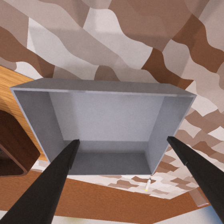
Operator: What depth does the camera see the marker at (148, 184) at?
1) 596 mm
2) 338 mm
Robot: 2) 338 mm
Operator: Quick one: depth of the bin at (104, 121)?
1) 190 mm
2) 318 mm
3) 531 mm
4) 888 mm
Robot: 1) 190 mm
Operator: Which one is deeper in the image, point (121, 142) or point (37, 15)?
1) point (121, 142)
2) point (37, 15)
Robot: 1) point (121, 142)
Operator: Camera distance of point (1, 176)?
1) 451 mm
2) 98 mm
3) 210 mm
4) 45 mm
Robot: 3) 210 mm
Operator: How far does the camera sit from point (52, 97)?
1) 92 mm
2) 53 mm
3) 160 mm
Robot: 3) 160 mm
